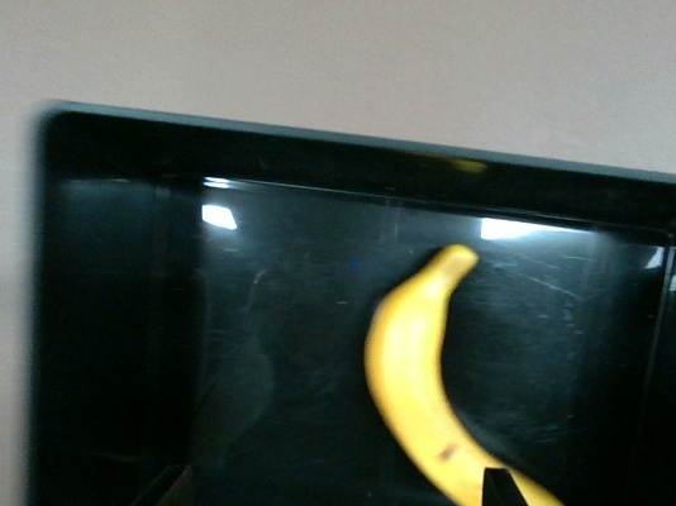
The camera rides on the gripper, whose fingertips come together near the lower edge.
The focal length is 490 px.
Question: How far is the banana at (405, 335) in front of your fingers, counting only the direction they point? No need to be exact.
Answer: About 0.10 m, forward only.

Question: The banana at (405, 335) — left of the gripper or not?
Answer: No.

